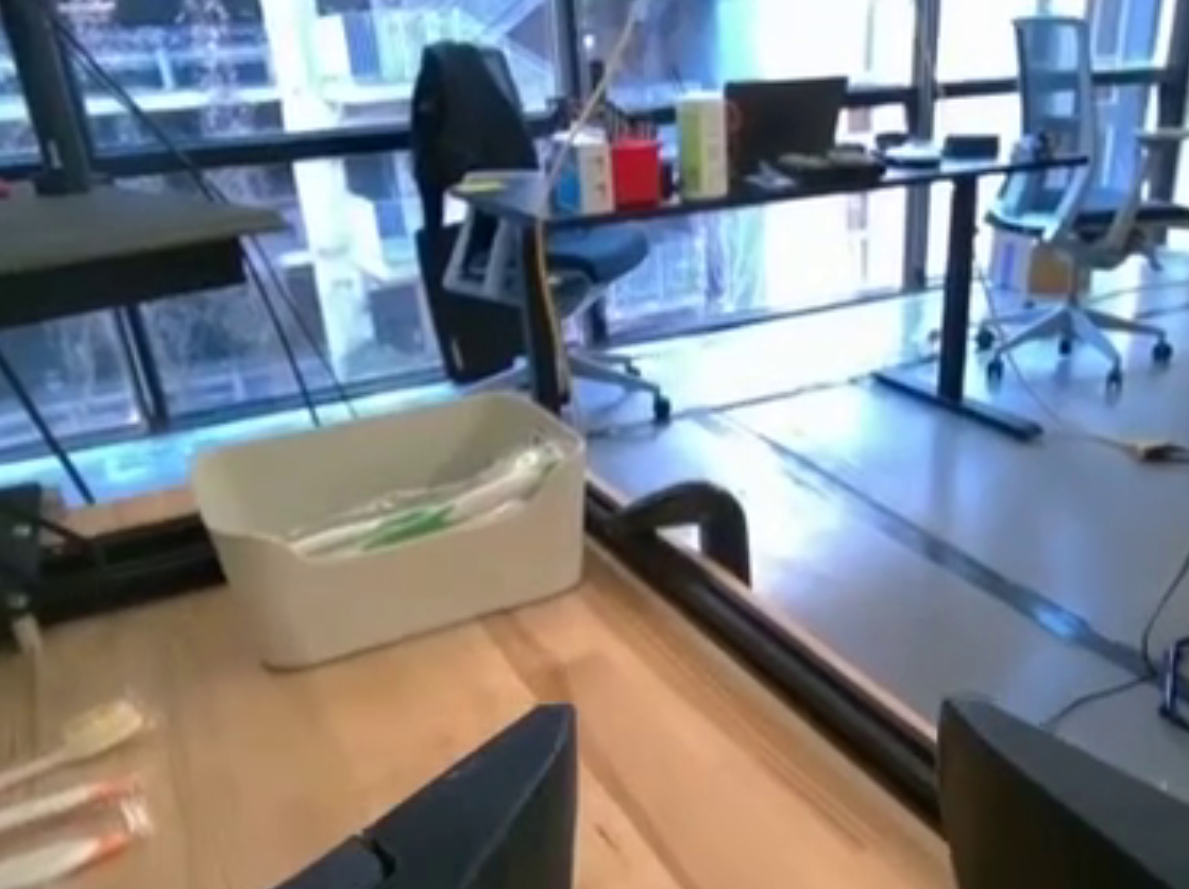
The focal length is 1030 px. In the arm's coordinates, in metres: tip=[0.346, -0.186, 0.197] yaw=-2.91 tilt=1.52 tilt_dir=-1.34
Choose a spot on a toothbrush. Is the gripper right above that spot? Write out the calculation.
Toothbrush: at (58, 804)
Where the gripper would land: below the image
Gap right in the image ≈ -0.278 m
Gap up in the image ≈ 0.255 m
Image right, in the arm's axes = (cos(yaw), sin(yaw)) = (cos(-2.91), sin(-2.91)) = (-0.973, -0.230)
Image up, in the arm's axes = (-sin(yaw), cos(yaw)) = (0.230, -0.973)
Move = gap right × image right + gap up × image up = -0.278 × (-0.973, -0.230) + 0.255 × (0.230, -0.973) = (0.329, -0.184) m
Target = tip + move = (0.346, -0.186) + (0.329, -0.184) = (0.675, -0.370) m
Length of the move = √(0.329² + (-0.184)²) = 0.377 m
Lined up (within 0.02 m)? 0.377 ≥ 0.02, so no
